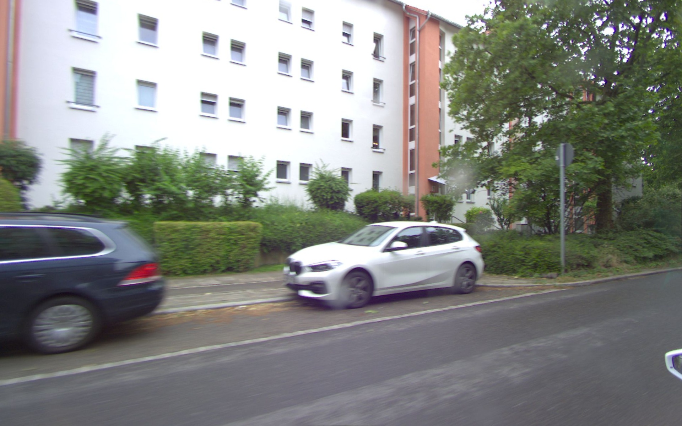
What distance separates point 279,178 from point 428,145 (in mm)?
9054

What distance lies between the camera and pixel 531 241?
9458 millimetres

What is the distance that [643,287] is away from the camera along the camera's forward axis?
7.51 m

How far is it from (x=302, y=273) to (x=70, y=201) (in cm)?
1005

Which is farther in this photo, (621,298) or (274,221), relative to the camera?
(274,221)

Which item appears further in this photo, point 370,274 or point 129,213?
point 129,213

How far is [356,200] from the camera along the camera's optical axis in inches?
643

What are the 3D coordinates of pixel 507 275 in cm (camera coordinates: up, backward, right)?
(-144, -878, 412)

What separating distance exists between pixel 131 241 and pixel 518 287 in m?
7.03

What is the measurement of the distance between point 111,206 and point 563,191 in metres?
13.3

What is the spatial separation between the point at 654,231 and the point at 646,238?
1.62 ft

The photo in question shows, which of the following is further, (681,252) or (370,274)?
(681,252)

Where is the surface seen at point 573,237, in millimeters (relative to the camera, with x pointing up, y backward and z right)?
(-607, -10164, 6692)

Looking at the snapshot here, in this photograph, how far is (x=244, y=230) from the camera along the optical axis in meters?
11.2

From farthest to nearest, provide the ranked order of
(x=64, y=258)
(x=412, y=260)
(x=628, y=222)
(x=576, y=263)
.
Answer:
1. (x=628, y=222)
2. (x=576, y=263)
3. (x=412, y=260)
4. (x=64, y=258)

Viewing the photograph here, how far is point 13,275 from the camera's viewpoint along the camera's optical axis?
144 inches

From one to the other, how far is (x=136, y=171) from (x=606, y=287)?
13.0 m

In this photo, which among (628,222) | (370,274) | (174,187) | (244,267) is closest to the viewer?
(370,274)

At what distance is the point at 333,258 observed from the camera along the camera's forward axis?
585cm

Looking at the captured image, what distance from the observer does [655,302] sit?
20.3ft

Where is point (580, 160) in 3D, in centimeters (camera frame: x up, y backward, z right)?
(168, -1103, 746)

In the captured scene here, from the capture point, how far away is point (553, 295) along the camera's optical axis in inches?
261

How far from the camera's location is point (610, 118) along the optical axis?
394 inches
